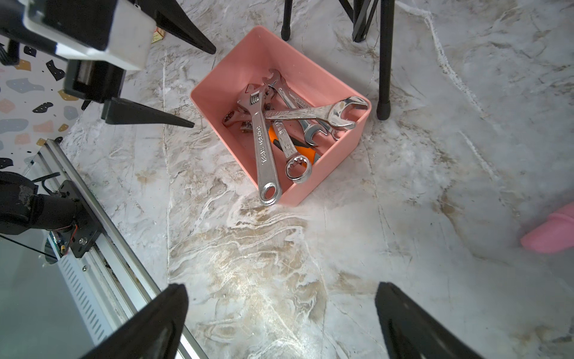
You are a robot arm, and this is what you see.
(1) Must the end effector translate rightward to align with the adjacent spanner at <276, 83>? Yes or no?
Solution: No
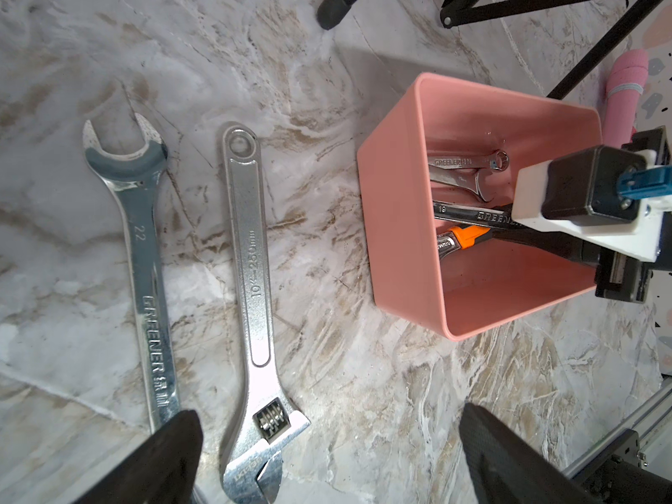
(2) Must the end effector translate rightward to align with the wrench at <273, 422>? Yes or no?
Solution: No
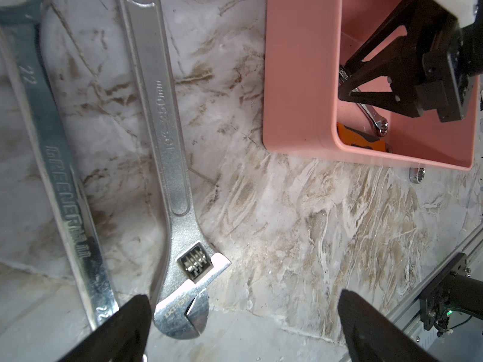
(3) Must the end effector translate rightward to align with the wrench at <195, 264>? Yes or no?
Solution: No
